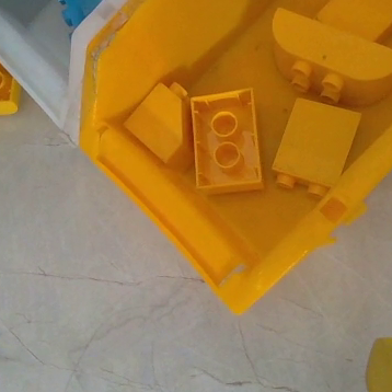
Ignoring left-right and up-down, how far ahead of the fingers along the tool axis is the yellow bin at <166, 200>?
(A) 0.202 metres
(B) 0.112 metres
(B)
